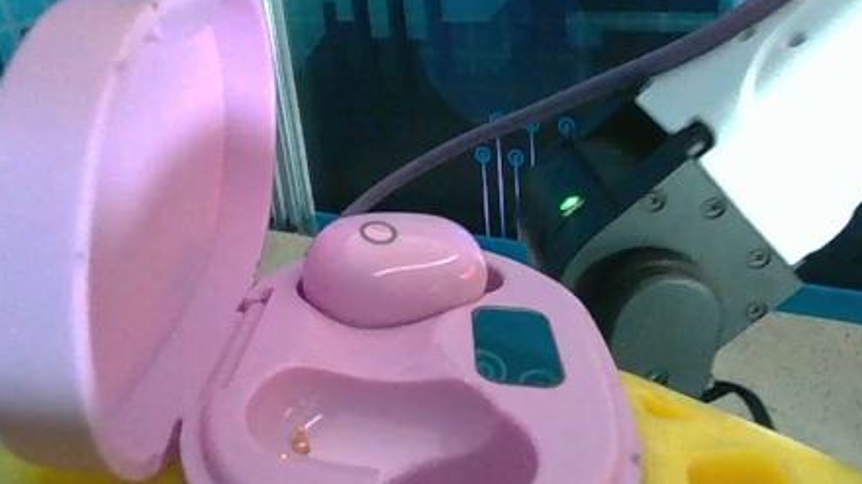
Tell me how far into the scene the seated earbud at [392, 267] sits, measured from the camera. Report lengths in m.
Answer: Close to 0.080 m.
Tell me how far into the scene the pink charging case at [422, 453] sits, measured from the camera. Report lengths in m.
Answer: Close to 0.064 m.
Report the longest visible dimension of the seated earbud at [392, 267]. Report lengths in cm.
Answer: Probably 2.0 cm.
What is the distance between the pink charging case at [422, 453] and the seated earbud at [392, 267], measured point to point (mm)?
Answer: Just about 21 mm.
